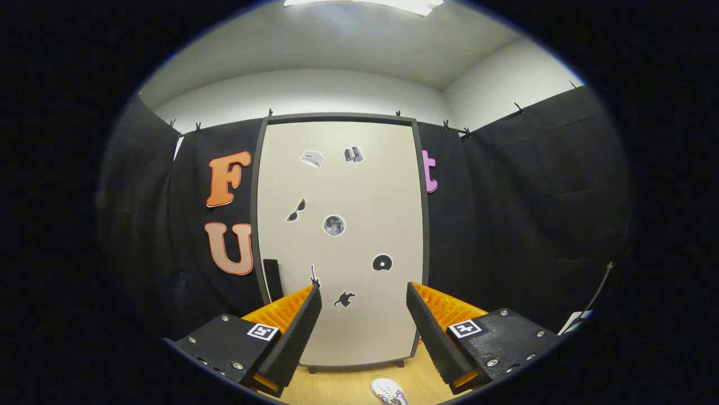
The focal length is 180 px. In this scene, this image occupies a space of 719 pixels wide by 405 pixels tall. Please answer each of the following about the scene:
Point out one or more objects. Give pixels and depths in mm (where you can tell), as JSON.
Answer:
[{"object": "shoe", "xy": [389, 391]}, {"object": "cabinet", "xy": [340, 242], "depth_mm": 325}, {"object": "floor", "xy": [337, 385]}]

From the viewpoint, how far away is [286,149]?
0.324m

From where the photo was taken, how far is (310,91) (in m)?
1.188

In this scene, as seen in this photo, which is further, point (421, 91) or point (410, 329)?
point (421, 91)

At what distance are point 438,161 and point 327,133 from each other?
34.19 inches

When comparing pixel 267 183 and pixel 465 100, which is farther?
pixel 465 100

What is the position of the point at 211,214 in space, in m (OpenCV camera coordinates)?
(-0.760, 0.027, 0.684)

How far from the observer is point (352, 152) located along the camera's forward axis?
345mm

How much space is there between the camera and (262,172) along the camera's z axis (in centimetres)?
31.3

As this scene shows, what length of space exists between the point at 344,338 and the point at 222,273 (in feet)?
2.447

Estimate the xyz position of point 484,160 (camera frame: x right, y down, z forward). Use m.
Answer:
(0.745, -0.354, 0.926)

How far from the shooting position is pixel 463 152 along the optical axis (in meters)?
1.063

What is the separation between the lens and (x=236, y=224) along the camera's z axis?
70.7 centimetres

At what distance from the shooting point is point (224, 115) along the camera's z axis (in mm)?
991

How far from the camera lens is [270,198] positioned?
31.1 centimetres

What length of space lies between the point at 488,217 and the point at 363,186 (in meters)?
0.943

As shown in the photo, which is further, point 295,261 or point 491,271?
point 491,271

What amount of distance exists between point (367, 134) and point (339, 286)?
352 mm
